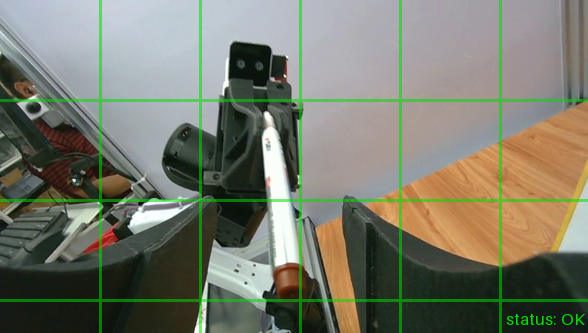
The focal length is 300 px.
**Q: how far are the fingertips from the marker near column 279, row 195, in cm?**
3.3 centimetres

